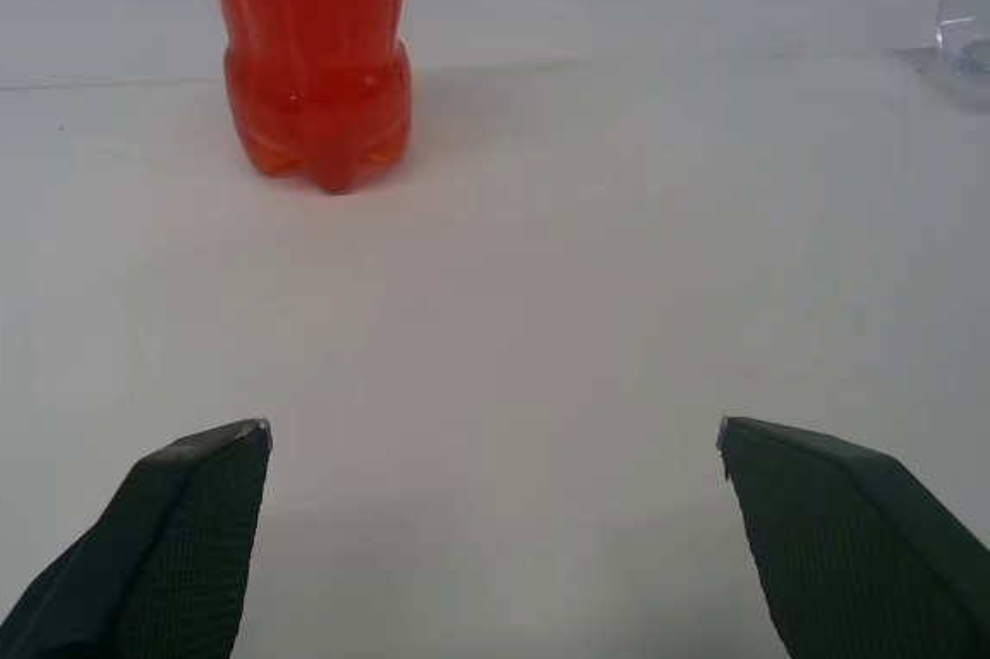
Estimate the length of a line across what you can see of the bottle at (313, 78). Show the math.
Actual size ≈ 5.6 cm
Edges: (225, 78), (409, 78)
Size in pixels = 409 - 225 = 184 px
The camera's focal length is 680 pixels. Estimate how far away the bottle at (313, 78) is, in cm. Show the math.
Distance = focal length × actual size / size in pixels = 680 × 5.6 / 184 = 20.7 cm
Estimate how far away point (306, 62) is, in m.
0.190
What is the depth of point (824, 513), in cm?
7.7
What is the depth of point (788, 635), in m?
0.083
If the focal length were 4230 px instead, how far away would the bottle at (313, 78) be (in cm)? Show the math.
Distance = focal length × actual size / size in pixels = 4230 × 5.6 / 184 = 128.7 cm
